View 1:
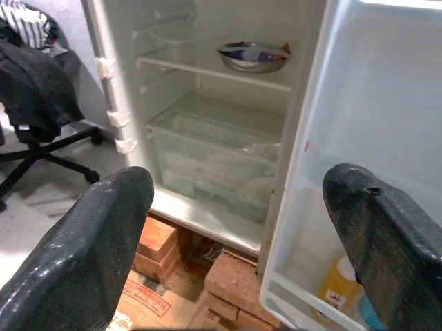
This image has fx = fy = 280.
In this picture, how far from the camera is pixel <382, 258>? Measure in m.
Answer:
The depth is 0.068 meters.
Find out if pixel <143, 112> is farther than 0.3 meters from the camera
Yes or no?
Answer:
yes
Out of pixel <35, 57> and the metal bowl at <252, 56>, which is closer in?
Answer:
Going with the metal bowl at <252, 56>.
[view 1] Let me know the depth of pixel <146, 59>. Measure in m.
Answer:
I'd say 0.641 meters.
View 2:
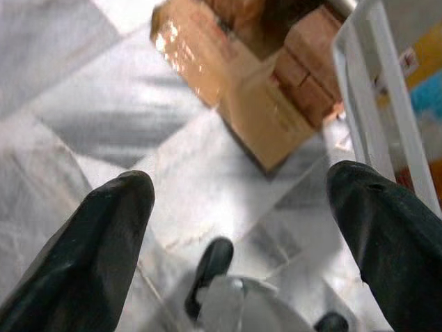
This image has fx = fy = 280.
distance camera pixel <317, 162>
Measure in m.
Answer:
0.743 meters, roughly.
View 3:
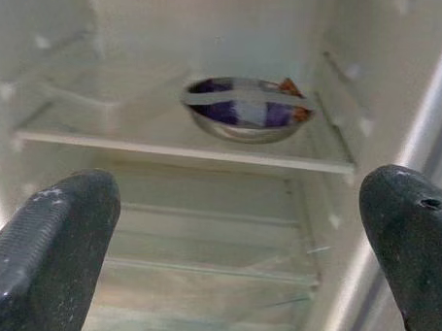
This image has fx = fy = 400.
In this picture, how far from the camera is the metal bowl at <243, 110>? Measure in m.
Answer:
Somewhere near 0.462 meters.
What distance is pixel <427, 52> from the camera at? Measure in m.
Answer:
Looks like 0.303 meters.
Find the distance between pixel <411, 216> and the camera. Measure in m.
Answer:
About 0.080 meters.
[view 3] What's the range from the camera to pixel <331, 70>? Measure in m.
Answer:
About 0.547 meters from the camera.
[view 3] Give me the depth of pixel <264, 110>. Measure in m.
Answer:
The camera is 0.462 meters from pixel <264, 110>.
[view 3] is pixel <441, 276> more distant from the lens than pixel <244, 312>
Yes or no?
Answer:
no
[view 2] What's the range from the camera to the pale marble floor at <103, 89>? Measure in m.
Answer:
The depth is 0.743 meters.
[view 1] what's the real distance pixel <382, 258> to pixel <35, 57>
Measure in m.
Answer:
1.169 meters or so.
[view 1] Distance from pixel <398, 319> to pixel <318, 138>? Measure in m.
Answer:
Approximately 0.286 meters.
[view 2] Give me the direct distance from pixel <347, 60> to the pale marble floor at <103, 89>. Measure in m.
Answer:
0.592 meters
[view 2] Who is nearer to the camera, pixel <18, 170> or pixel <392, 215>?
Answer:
That's pixel <392, 215>.
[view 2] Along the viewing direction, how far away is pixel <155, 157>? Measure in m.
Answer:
Approximately 0.710 meters.
